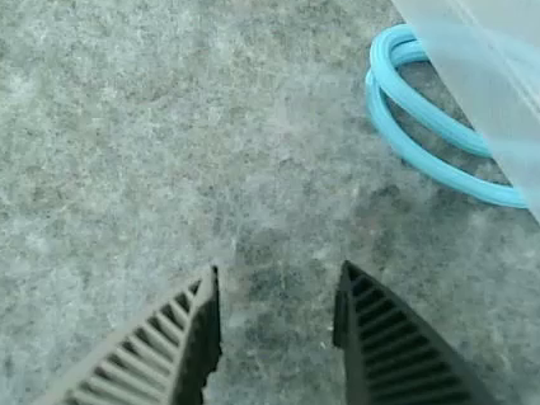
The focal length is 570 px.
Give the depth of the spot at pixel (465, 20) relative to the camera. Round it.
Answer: Roughly 16 centimetres
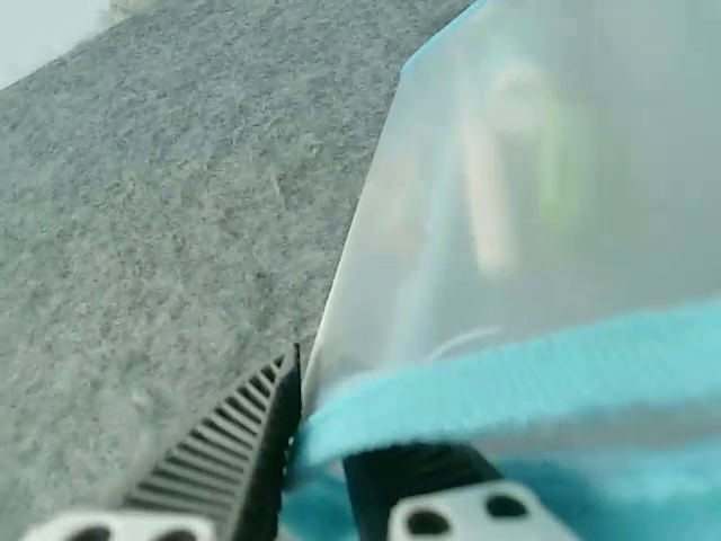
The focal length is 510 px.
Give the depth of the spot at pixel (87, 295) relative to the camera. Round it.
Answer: Roughly 23 centimetres
